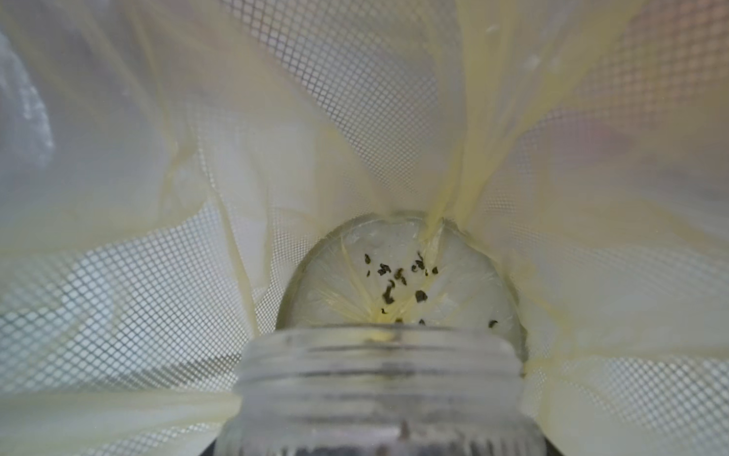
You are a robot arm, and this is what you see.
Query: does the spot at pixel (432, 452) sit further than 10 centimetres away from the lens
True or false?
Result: false
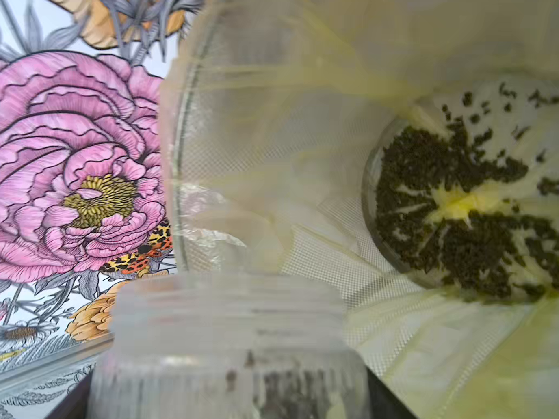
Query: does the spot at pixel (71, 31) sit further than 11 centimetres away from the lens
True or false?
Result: true
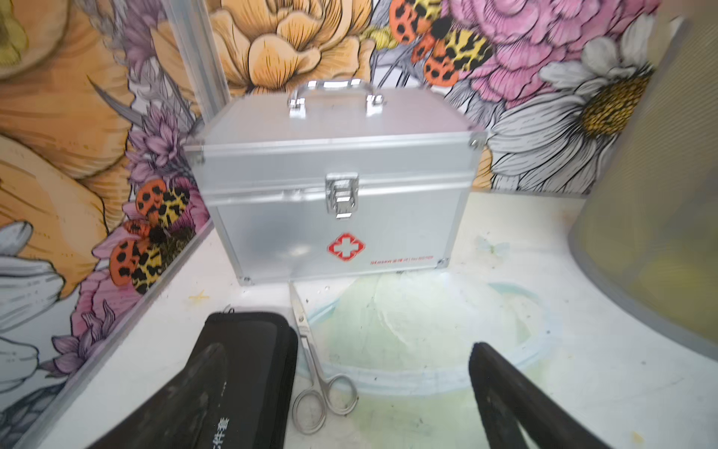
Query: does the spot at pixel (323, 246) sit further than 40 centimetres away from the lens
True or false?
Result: false
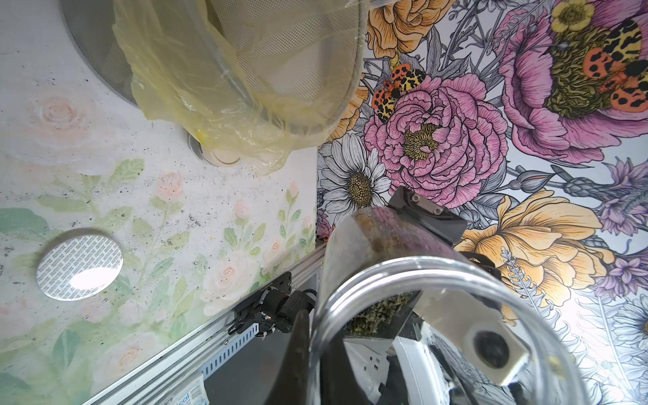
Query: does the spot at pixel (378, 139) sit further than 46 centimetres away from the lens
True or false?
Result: true
